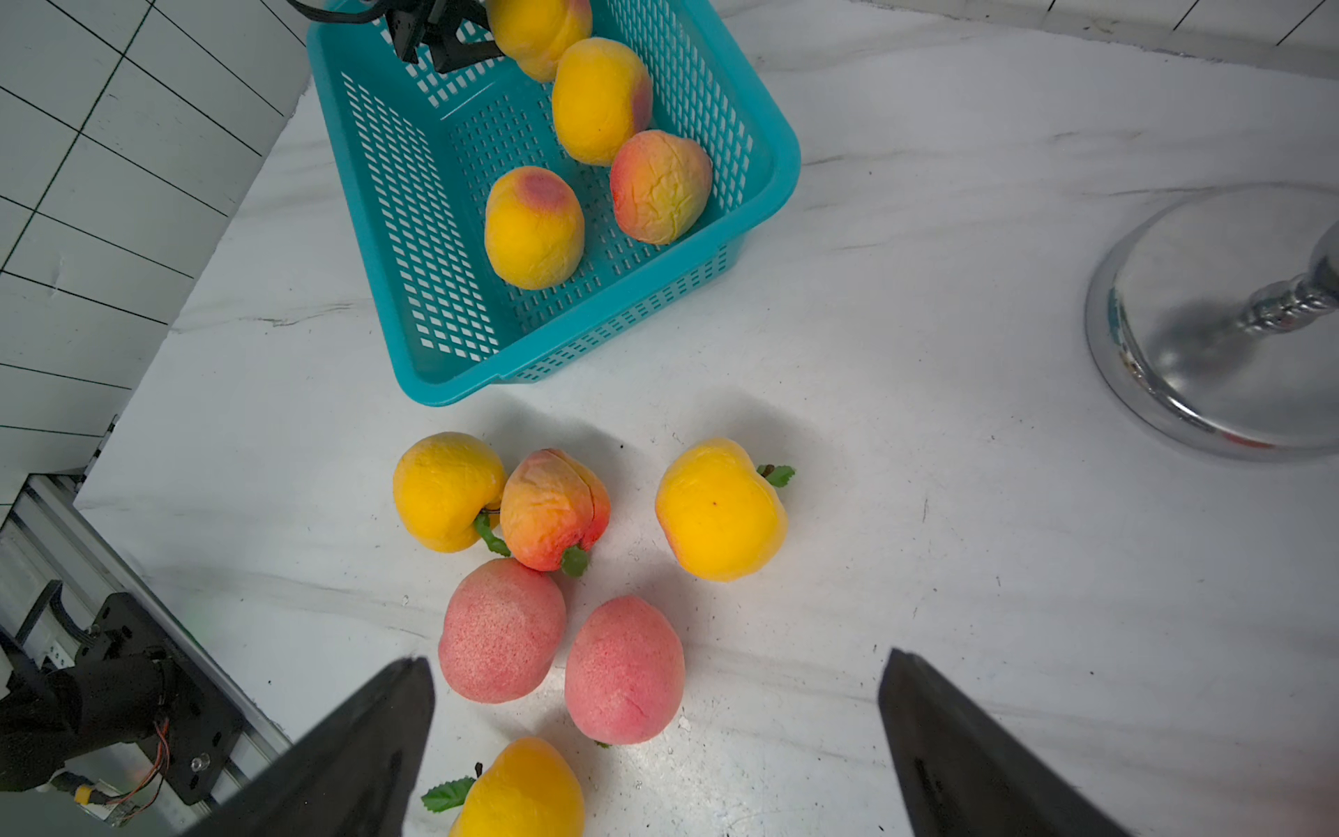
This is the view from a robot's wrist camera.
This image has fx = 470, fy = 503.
The yellow peach at (602,85) less wide than 1.3 inches? Answer yes or no.
=> No.
Quick check: width of the pink-orange peach at (625,660)? Give it in inches. Number only.
=> 2.7
